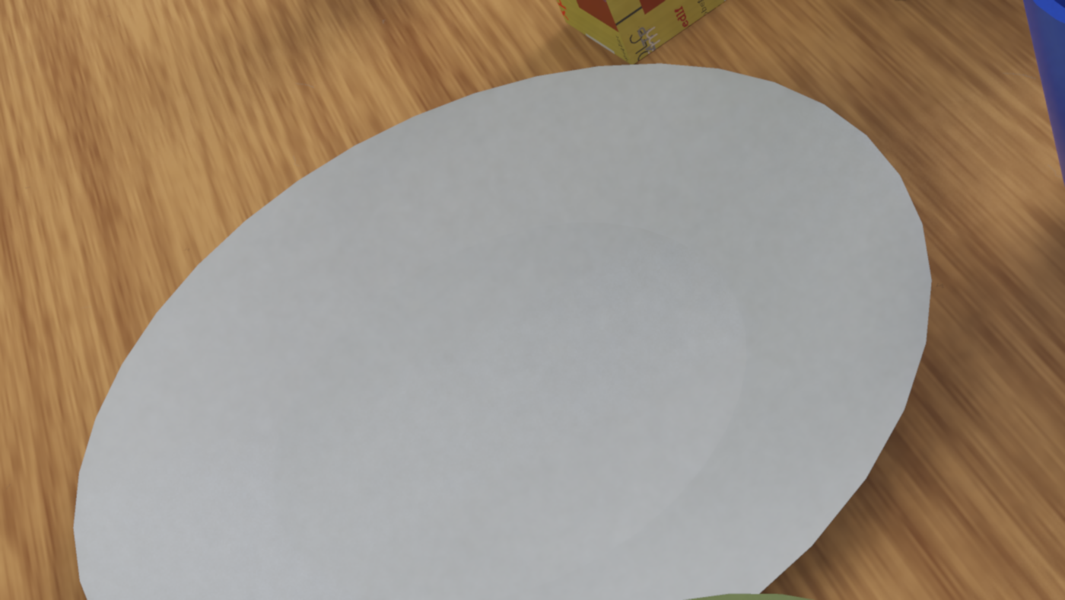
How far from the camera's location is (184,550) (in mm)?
424

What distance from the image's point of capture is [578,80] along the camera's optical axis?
1.612 feet

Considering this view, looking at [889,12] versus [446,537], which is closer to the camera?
[446,537]

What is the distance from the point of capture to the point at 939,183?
0.440 metres

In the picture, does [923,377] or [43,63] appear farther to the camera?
[43,63]

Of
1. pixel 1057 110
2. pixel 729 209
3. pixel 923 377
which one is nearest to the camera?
pixel 1057 110

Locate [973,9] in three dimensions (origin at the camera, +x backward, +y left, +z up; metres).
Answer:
(-0.483, -0.116, 0.077)

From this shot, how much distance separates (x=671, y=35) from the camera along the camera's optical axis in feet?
1.710

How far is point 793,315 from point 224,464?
0.144 metres

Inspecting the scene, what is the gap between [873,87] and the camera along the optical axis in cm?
47.5

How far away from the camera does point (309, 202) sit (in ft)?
1.635

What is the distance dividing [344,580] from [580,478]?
0.058m

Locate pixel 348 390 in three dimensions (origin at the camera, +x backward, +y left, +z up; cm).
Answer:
(-45.7, 4.6, -2.3)

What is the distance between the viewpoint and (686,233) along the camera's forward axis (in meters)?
0.452

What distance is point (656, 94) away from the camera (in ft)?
1.566

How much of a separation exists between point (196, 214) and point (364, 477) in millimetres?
146

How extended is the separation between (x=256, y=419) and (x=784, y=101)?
6.04 inches
